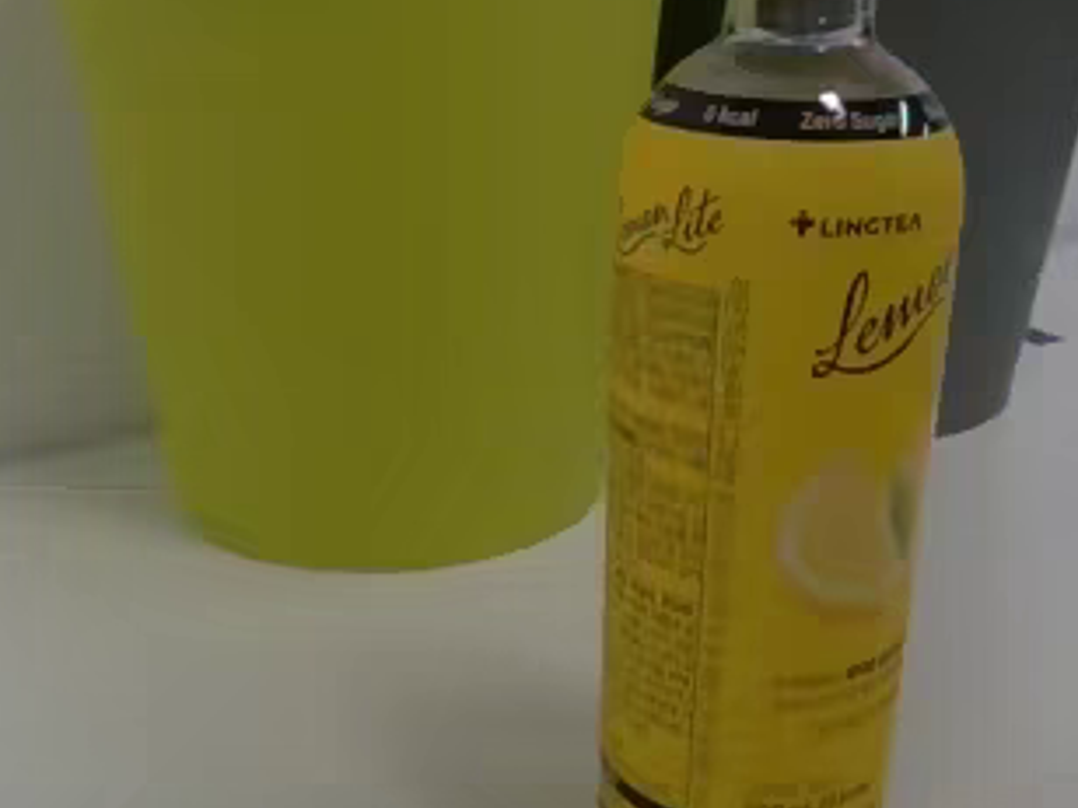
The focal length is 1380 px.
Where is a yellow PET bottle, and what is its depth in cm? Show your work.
Pixel: (775, 491)
Endpoints: (611, 367), (939, 390)
Apparent size = √((939 - 611)² + (390 - 367)²) = 329 px
Physical size ≈ 6.0 cm
Depth = focal length × physical size / apparent size = 1380 × 6.0 / 329 = 25.2 cm
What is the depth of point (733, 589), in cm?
25.7
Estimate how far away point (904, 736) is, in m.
0.355
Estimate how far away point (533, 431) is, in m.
0.433
